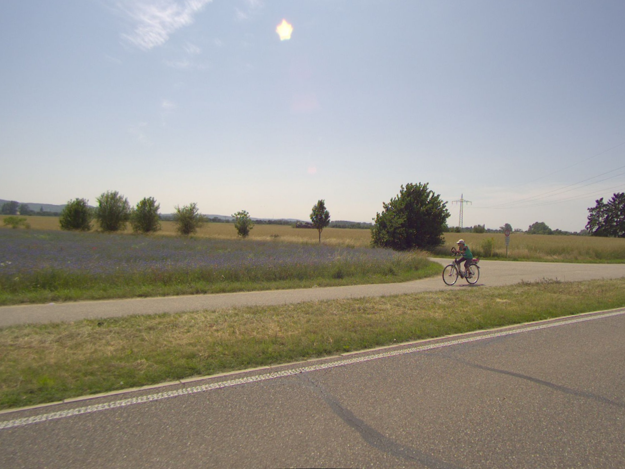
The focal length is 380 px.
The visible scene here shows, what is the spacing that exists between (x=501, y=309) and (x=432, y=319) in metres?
2.01

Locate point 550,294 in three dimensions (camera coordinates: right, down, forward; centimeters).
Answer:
(621, 150, 990)

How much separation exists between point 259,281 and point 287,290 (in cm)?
151

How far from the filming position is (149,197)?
2048 inches

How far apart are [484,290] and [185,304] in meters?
7.92

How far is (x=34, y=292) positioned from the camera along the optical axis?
8.98 meters

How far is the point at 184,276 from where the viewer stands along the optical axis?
1142 centimetres

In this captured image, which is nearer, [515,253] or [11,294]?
[11,294]

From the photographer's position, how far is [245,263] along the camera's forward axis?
12.9m

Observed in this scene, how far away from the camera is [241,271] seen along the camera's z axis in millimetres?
12599

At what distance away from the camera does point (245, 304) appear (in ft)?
26.4

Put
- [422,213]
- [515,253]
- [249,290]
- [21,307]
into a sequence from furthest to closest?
[422,213]
[515,253]
[249,290]
[21,307]

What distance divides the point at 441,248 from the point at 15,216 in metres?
67.4

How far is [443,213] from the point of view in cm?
3696

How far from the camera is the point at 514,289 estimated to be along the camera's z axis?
11.1m

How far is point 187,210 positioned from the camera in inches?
1941

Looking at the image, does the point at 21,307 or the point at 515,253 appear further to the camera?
the point at 515,253

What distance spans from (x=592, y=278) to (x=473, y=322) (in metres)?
11.8

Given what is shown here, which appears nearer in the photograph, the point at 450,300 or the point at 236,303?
the point at 236,303

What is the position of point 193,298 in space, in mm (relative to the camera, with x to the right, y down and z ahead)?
(-2830, 1452, 9185)

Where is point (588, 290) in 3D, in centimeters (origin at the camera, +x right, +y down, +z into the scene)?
(789, 153, 1082)

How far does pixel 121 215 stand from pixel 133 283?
49646mm

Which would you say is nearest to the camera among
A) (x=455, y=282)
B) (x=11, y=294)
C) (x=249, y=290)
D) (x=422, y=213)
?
(x=11, y=294)
